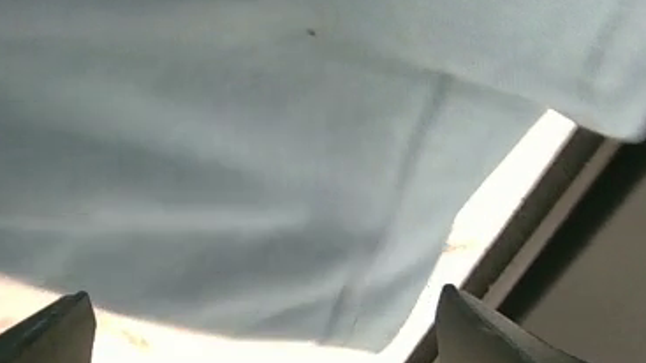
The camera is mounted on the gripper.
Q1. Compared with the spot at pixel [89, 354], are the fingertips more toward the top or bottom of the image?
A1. top

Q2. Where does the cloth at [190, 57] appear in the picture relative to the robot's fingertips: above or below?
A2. above

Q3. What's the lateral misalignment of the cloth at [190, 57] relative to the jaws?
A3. 1.6cm left

